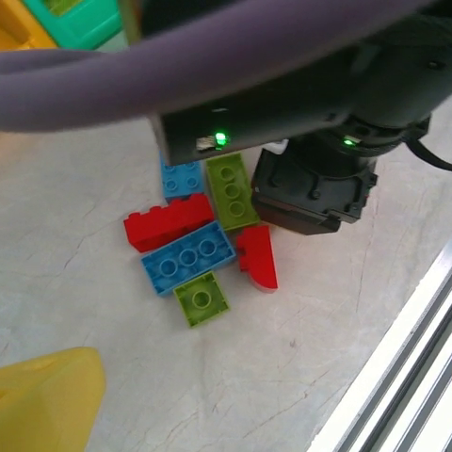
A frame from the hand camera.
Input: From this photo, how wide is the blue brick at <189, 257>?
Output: approximately 30 millimeters
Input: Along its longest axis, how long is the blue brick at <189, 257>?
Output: approximately 64 millimeters
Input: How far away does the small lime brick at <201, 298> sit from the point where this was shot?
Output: approximately 269 millimeters
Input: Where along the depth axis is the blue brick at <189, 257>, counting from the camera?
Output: approximately 274 millimeters
